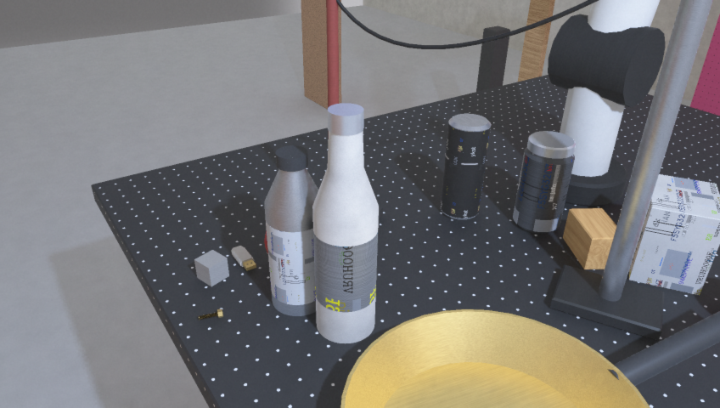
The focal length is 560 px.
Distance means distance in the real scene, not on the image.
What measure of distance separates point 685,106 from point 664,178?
0.61m

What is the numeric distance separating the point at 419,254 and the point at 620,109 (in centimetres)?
34.2

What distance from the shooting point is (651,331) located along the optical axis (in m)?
0.56

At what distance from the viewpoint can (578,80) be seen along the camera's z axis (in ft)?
2.44

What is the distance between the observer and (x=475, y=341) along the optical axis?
529 millimetres

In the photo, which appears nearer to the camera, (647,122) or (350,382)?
(350,382)

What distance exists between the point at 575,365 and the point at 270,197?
314 millimetres

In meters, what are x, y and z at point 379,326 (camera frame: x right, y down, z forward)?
(0.020, 0.125, 0.575)

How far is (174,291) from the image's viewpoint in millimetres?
619

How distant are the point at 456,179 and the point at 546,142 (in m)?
0.12

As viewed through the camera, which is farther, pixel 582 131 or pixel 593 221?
pixel 582 131

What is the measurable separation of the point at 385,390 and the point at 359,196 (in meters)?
0.17

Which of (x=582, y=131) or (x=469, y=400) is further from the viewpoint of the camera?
(x=582, y=131)

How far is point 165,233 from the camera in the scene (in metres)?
0.72

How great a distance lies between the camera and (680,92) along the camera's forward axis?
0.48m

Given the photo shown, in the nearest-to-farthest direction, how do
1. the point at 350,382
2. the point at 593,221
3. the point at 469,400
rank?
1. the point at 350,382
2. the point at 469,400
3. the point at 593,221

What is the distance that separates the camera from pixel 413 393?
0.50 meters

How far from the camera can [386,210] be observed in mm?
778

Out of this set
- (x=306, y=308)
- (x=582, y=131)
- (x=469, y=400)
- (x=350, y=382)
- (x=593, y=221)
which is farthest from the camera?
(x=582, y=131)

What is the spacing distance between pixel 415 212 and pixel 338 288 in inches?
11.04

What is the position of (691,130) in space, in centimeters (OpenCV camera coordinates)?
(61.5, -13.6, 104.5)

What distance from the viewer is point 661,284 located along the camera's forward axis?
2.085ft

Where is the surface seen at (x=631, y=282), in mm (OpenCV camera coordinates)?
(310, 90, 645)
